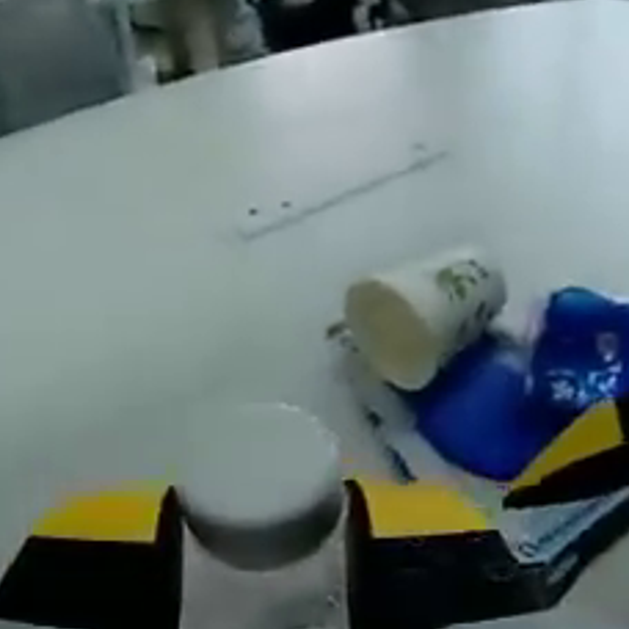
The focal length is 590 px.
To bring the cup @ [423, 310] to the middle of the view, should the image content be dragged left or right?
Left
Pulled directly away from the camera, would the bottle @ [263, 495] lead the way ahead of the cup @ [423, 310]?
No
